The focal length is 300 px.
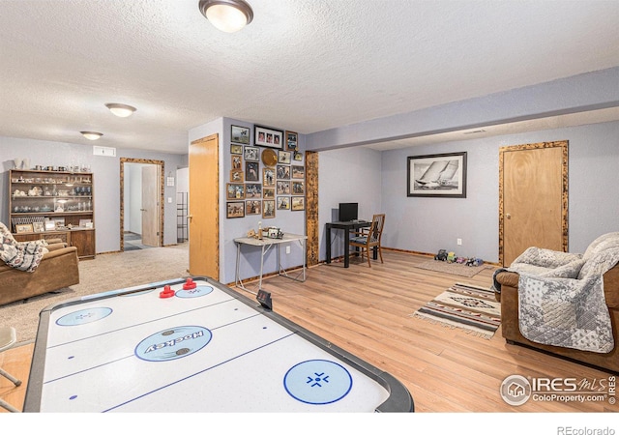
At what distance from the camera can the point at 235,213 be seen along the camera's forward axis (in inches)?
166

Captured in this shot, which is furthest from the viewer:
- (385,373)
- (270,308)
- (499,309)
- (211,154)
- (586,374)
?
(211,154)

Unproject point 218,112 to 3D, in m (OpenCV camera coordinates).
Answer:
(-1.15, -1.32, 3.82)

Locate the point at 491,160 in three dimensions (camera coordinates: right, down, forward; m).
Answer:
(3.29, -1.02, 5.46)

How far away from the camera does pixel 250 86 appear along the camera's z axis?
2934 mm

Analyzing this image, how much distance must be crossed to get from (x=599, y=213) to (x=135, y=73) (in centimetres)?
620

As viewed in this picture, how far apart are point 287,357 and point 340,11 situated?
1.85 m

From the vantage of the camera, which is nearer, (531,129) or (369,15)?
(369,15)

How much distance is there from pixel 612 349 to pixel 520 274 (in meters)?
0.71

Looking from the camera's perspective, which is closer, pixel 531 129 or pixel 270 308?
pixel 270 308

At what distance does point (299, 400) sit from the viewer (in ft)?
2.81

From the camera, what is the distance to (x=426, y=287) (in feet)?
13.8

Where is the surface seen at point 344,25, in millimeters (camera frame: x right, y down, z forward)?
(222, -1209, 1908)

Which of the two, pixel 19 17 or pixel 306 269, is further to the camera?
pixel 306 269

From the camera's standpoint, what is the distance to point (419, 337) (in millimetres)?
2732

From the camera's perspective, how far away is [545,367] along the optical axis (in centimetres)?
227

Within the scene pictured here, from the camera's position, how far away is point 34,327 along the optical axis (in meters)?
2.91

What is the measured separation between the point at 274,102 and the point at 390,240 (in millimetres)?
4626

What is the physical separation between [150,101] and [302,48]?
6.81 ft

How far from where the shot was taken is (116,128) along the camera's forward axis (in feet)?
15.5

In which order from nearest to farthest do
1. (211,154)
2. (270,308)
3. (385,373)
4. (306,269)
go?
(385,373), (270,308), (211,154), (306,269)

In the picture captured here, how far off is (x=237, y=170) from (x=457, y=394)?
3499 millimetres

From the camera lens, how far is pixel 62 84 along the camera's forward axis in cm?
288
